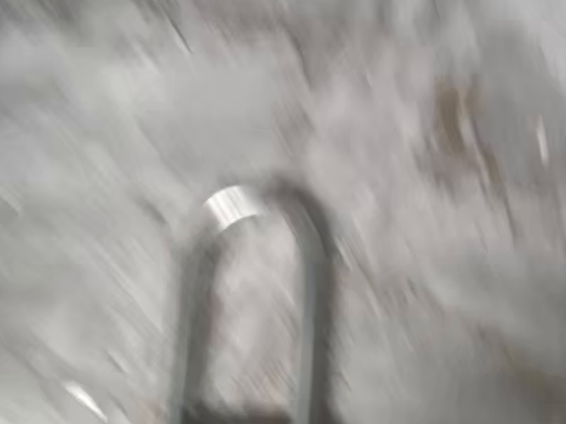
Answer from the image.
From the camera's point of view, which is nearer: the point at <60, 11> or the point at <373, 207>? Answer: point at <373, 207>
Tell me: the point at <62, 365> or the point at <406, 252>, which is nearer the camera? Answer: point at <406, 252>
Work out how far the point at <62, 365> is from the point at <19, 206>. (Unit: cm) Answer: 6.1
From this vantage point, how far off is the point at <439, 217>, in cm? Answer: 16.1
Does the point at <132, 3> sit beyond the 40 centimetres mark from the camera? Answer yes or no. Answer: no
